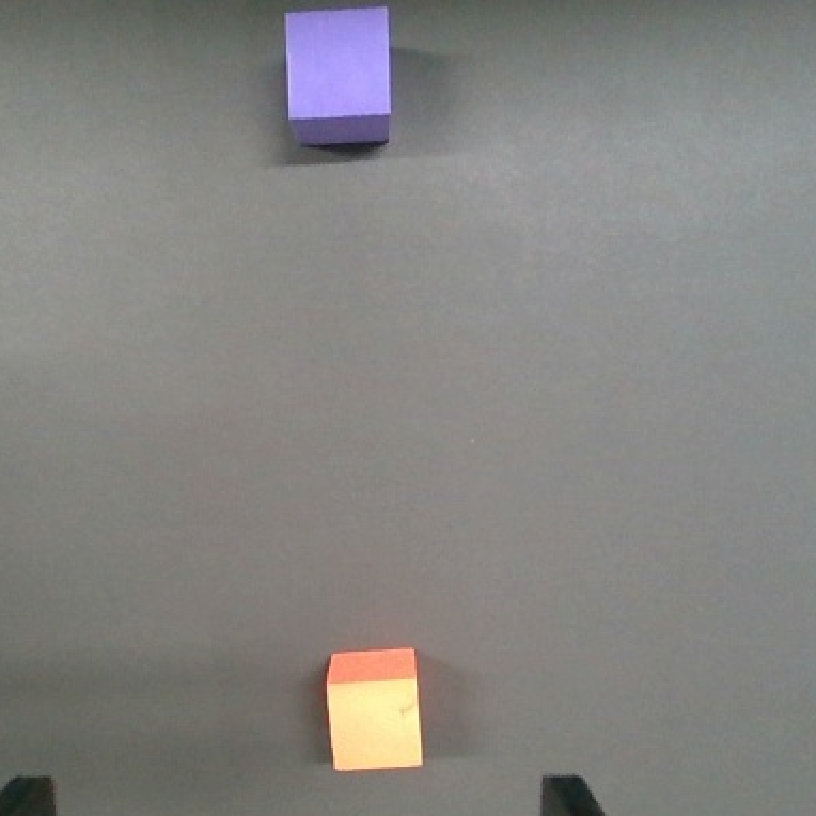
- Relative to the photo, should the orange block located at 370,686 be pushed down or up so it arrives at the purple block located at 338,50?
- Up
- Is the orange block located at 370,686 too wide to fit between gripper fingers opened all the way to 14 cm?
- No
